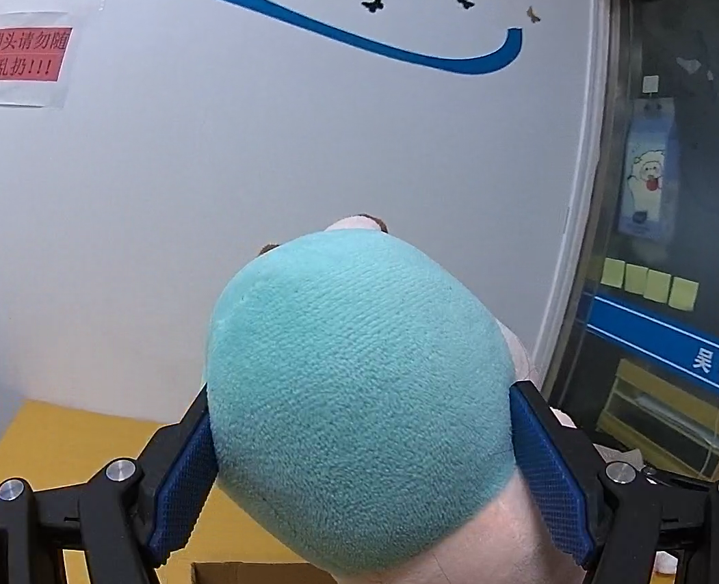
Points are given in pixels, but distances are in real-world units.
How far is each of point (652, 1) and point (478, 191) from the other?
906 millimetres

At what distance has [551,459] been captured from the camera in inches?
3.05

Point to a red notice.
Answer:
(21, 55)

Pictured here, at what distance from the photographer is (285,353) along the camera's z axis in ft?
0.303

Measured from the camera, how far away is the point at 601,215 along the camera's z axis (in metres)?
1.044

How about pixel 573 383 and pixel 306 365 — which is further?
pixel 573 383

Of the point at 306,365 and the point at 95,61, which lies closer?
the point at 306,365

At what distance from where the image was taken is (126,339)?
30.71 inches

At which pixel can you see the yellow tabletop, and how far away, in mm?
[27, 444], 599 mm

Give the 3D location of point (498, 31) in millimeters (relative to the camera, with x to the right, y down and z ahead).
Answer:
(339, -636, 843)

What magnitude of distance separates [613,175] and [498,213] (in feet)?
1.372

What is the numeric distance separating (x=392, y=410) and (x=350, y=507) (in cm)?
2.6

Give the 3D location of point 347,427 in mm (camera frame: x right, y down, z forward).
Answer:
(-3, 29, 88)

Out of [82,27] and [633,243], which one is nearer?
[82,27]

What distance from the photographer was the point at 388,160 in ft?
2.793

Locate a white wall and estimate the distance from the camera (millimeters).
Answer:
[253, 128], 752 millimeters

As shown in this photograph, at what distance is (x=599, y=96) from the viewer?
95.8cm

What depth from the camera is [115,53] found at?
620 mm

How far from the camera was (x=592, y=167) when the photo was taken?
3.306 ft

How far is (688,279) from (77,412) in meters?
1.470
